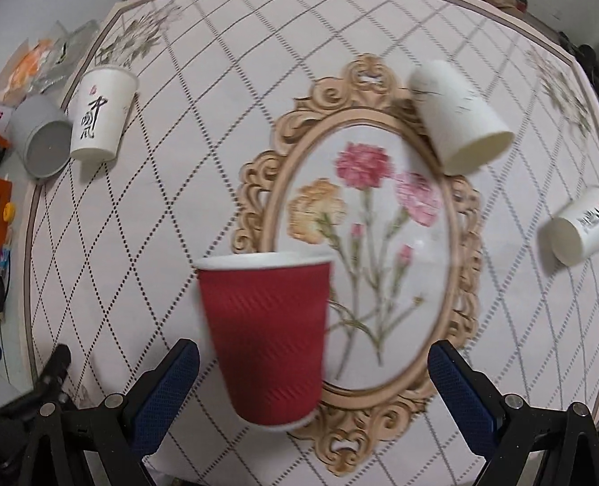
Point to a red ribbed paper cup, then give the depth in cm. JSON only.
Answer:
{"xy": [266, 340], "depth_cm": 14.0}

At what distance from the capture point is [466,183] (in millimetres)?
218

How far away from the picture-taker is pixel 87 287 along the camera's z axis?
0.224m

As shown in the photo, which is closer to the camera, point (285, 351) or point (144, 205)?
point (285, 351)

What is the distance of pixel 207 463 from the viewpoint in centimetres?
19.7

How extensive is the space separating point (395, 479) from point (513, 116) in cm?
41.8

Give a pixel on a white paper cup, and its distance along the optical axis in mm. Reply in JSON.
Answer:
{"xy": [461, 120], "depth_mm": 164}

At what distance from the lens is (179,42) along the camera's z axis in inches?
10.03

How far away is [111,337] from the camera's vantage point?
21.7cm

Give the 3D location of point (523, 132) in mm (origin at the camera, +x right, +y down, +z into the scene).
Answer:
(254, -136, 221)

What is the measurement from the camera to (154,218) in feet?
0.746

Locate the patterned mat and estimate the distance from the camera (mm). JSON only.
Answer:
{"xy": [181, 183], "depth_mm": 230}

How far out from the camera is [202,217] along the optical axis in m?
0.225

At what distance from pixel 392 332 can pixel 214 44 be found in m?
0.354

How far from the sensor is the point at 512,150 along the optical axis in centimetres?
21.9

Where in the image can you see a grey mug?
[42, 141]

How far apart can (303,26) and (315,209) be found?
227 millimetres

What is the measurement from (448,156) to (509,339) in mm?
183

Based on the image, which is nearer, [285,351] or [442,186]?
[285,351]

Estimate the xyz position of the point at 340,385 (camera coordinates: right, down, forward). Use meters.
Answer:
(0.033, 0.116, 0.202)

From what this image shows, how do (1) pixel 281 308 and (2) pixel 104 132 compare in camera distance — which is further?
(2) pixel 104 132
